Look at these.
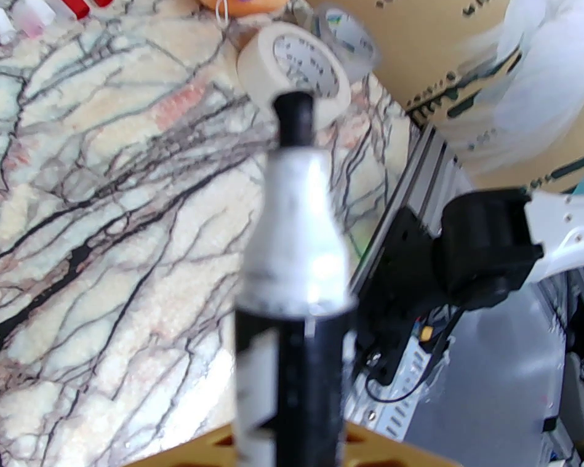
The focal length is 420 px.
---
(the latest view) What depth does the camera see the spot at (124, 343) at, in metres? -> 0.224 m
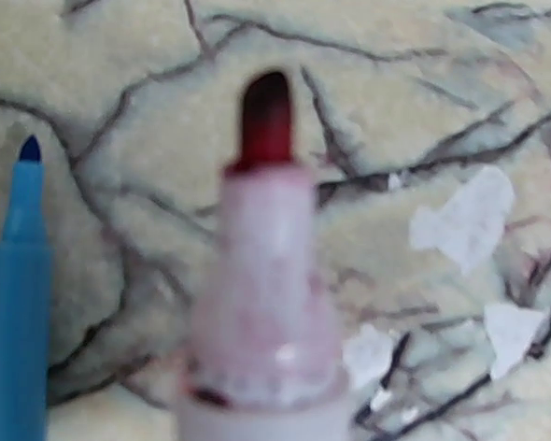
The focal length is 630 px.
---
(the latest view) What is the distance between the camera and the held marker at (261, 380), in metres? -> 0.045 m
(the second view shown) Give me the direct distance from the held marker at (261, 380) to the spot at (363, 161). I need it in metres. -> 0.125 m
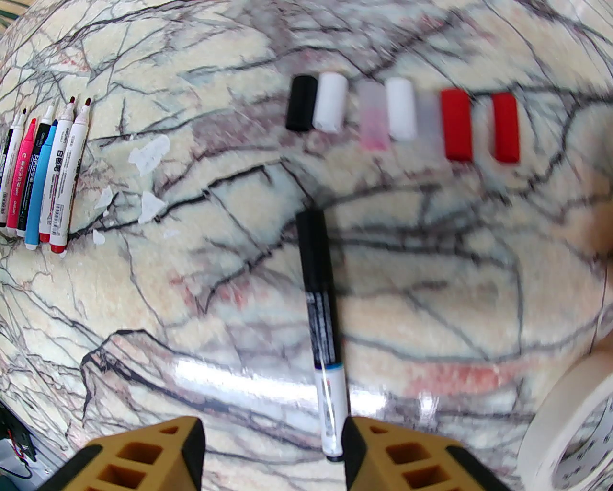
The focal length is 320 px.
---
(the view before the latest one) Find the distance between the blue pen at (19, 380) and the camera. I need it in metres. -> 0.133 m
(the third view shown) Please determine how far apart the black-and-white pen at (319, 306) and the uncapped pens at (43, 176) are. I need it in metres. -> 0.259 m
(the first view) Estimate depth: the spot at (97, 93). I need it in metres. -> 0.266 m
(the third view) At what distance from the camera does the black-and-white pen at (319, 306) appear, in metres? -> 0.155 m
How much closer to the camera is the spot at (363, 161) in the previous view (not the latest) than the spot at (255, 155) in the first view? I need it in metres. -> 0.178 m
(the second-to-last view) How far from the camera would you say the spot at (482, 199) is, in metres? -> 0.170 m
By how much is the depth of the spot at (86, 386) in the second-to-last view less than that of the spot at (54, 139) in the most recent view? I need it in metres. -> 0.068 m
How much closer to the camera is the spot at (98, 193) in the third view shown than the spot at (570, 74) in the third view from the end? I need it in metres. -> 0.224 m
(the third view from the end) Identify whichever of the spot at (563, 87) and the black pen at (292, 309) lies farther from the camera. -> The spot at (563, 87)
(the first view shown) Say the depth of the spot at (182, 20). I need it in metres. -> 0.344 m
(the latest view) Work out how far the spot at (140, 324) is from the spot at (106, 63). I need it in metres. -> 0.221 m
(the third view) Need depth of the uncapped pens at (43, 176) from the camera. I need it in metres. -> 0.226 m
